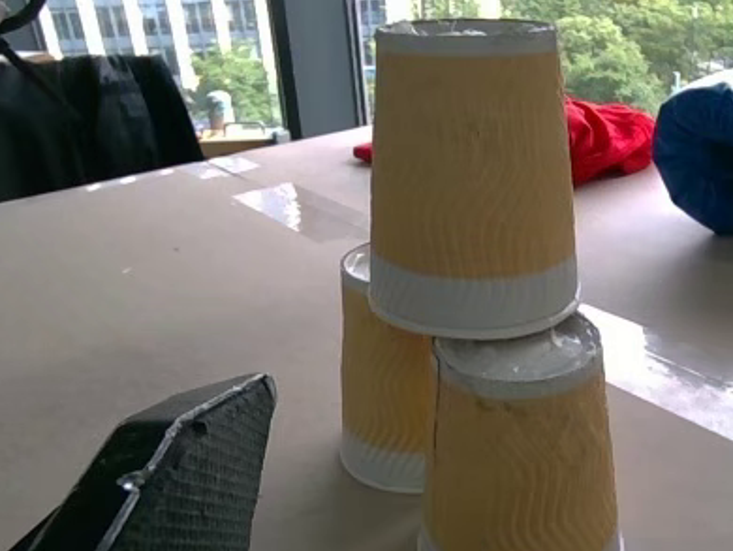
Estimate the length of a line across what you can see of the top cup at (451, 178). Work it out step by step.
Physical span ≈ 5.3 cm
Opposite edges: (373, 178), (570, 178)
Span in the image = 570 − 373 = 197 px
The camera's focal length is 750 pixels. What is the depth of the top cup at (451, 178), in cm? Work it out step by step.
Depth = focal length × physical span / span in the image = 750 × 5.3 / 197 = 20.2 cm
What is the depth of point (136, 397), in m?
0.351
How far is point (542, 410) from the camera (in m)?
0.199
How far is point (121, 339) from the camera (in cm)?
40.5
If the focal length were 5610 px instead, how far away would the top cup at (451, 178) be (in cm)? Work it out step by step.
Depth = focal length × physical span / span in the image = 5610 × 5.3 / 197 = 150.9 cm
